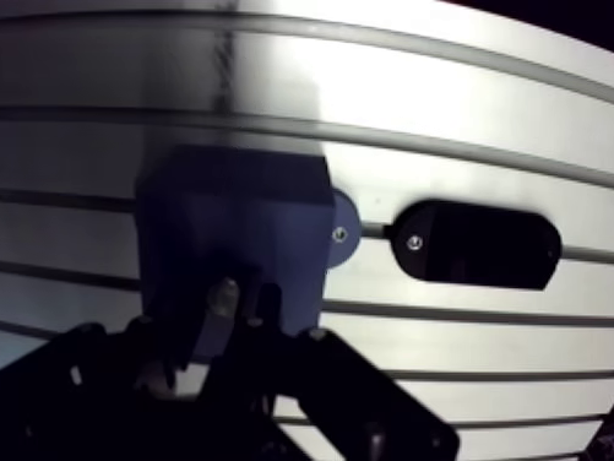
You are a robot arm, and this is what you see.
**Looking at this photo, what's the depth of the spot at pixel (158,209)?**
16.8 cm.

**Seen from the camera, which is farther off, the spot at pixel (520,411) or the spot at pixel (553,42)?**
The spot at pixel (520,411).

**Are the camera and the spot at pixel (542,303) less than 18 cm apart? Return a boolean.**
False

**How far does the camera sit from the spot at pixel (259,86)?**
21.8 cm.

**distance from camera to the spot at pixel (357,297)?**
26.6 cm.

